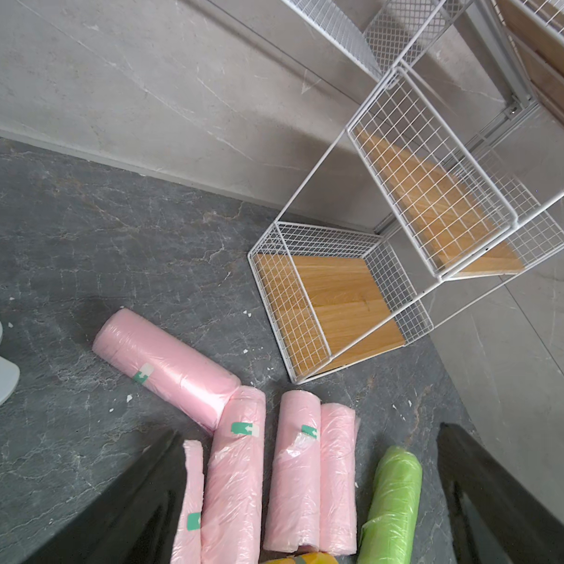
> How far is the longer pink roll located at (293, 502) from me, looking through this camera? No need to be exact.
30cm
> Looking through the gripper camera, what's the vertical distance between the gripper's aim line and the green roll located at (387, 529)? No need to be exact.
down 30cm
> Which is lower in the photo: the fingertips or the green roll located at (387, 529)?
the green roll located at (387, 529)
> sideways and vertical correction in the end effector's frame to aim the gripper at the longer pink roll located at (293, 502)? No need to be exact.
left 2cm and down 23cm
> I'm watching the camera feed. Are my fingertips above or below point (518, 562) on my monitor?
above
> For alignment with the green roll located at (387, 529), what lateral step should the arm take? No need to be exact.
right 8cm
